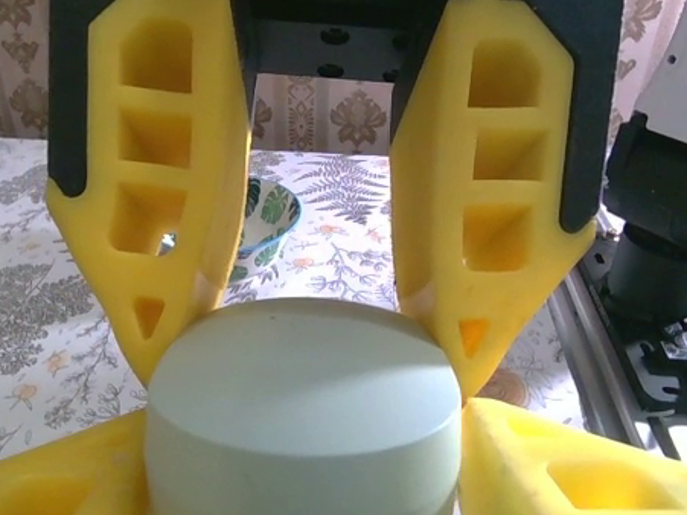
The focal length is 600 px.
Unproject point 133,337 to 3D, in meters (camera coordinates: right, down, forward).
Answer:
(-0.032, 0.012, 0.088)

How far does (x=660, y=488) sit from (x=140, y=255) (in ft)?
0.236

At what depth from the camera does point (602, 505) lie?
7.3 cm

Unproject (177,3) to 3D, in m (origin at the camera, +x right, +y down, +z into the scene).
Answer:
(-0.024, -0.036, 0.081)

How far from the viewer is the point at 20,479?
6.8cm

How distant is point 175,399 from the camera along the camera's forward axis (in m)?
0.070

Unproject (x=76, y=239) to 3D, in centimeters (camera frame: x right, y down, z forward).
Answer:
(-3.9, -0.3, 8.5)

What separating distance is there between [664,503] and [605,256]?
0.477m

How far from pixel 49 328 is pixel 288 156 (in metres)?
0.340

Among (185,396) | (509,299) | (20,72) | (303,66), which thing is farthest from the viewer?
(20,72)

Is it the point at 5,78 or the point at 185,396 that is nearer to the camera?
the point at 185,396

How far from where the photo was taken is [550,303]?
18.45 inches

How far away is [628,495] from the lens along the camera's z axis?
0.071 m

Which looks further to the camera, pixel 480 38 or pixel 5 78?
pixel 5 78

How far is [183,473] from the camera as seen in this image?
0.065 m

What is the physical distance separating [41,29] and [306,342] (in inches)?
29.89

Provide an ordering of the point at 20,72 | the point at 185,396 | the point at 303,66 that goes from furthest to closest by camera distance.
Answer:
the point at 20,72, the point at 303,66, the point at 185,396

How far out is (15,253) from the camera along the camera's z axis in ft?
1.644

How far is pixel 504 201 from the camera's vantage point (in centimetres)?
8.9

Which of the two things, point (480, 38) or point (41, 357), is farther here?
point (41, 357)

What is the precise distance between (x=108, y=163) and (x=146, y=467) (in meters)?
0.042

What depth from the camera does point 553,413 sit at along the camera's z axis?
0.379 m
